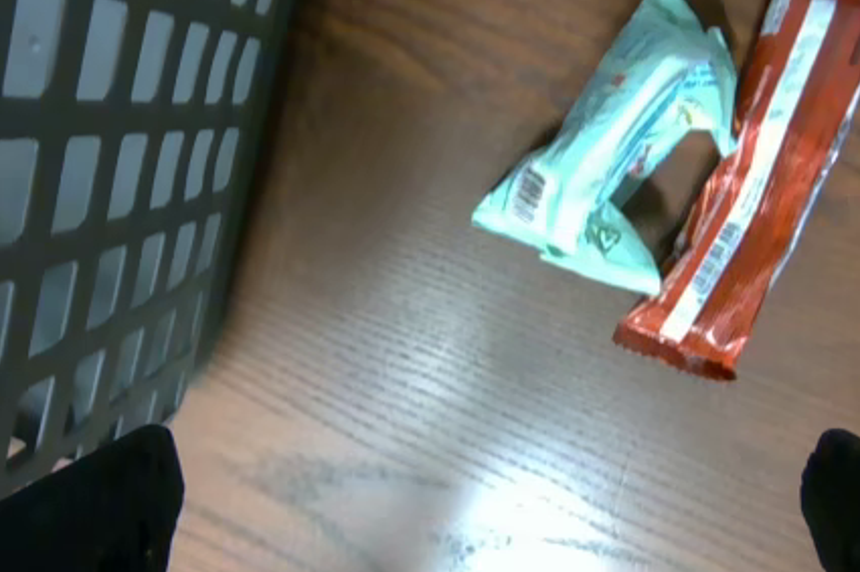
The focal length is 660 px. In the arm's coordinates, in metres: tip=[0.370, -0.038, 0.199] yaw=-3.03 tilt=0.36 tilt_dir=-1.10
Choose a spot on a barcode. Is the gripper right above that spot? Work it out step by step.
Barcode: pixel (533, 182)
Spot straight below the gripper: (545, 255)
Offset right in the picture: about -0.003 m
Offset up in the picture: about 0.035 m
Picture right, in the arm's axes = (cos(yaw), sin(yaw)) = (cos(-3.03), sin(-3.03)) = (-0.994, -0.111)
Picture up, in the arm's axes = (-sin(yaw), cos(yaw)) = (0.111, -0.994)
Move = offset right * picture right + offset up * picture up = -0.003 * (-0.994, -0.111) + 0.035 * (0.111, -0.994) = (0.007, -0.034) m
Goal = tip + move = (0.370, -0.038) + (0.007, -0.034) = (0.377, -0.072) m
Length of the move = sqrt(0.007^2 + (-0.034)^2) = 0.035 m
Lined up (within 0.02 m)? 0.035 >= 0.02, so no
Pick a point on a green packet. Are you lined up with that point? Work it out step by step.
Green packet: pixel (658, 89)
Spot straight below the gripper: (545, 255)
Offset right in the picture: about 0.042 m
Offset up in the picture: about 0.070 m
Picture right, in the arm's axes = (cos(yaw), sin(yaw)) = (cos(-3.03), sin(-3.03)) = (-0.994, -0.111)
Picture up, in the arm's axes = (-sin(yaw), cos(yaw)) = (0.111, -0.994)
Move = offset right * picture right + offset up * picture up = 0.042 * (-0.994, -0.111) + 0.070 * (0.111, -0.994) = (-0.034, -0.074) m
Goal = tip + move = (0.370, -0.038) + (-0.034, -0.074) = (0.336, -0.112) m
Length of the move = sqrt((-0.034)^2 + (-0.074)^2) = 0.081 m
Lined up (within 0.02 m)? 0.081 >= 0.02, so no
